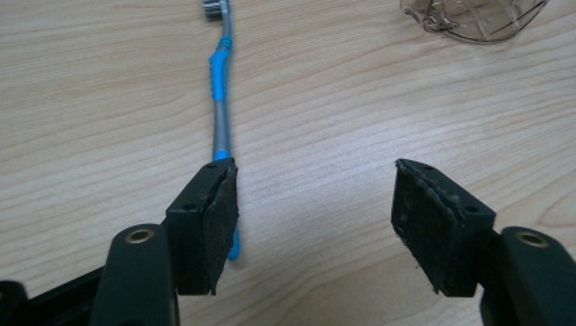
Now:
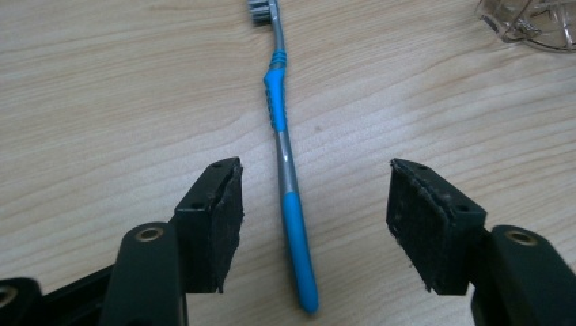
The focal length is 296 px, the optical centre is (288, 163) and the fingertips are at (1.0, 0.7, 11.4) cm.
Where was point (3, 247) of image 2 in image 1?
out of view
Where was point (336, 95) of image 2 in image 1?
[277, 76]
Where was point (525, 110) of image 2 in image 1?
[448, 89]
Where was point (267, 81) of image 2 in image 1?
[211, 60]
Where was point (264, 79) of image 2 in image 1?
[209, 59]
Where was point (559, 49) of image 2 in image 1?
[477, 41]
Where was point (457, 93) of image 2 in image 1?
[388, 74]
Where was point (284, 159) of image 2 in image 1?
[219, 124]
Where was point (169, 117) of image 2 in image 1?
[119, 94]
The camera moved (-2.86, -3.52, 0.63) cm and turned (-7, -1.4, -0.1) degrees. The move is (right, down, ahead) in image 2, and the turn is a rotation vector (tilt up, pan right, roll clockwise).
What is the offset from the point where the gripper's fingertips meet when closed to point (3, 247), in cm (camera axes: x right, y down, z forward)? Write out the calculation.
Same point in image 1: out of view, so can't triangulate
Depth by eye ≈ 13.3 cm
Right of the camera = (x - centre x) * depth / focal length = (3 - 288) * 13.3 / 296 = -12.8 cm
Down from the camera = (y - centre y) * depth / focal length = (247 - 163) * 13.3 / 296 = 3.8 cm
From the fingertips = (right, down, depth) - fingertips = (-12.8, 3.8, 13.3) - (1.0, 0.7, 11.4) = (-13.8, 3.1, 1.9) cm
Is that point where the fingertips would close? no
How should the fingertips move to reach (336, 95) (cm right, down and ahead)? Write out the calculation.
Same point in image 1: (277, 76)
Lens distortion: small
Corrected for the turn = (277, 76) rotated by (7, 1.4, 0.1) degrees = (284, 35)
Shift in y = 35 - 95 = -60 px
Pixels from centre = 35 - 163 = -128 px
Depth = (focal length * move down - pixels from centre * move ahead) / shift = (296 * (-3.52) - (-128) * 0.63) / (-60) = (-1041.92 - (-80.64)) / (-60) = -961.28 / (-60) = 16.0 cm
Right of the camera = (x - centre x) * depth / focal length = (336 - 288) * 16.0 / 296 = 2.6 cm
Down from the camera = (y - centre y) * depth / focal length = (95 - 163) * 16.0 / 296 = -3.7 cm
From the fingertips = (right, down, depth) - fingertips = (2.6, -3.7, 16.0) - (1.0, 0.7, 11.4) = (1.6, -4.4, 4.6) cm
Is that point where the fingertips would close? no
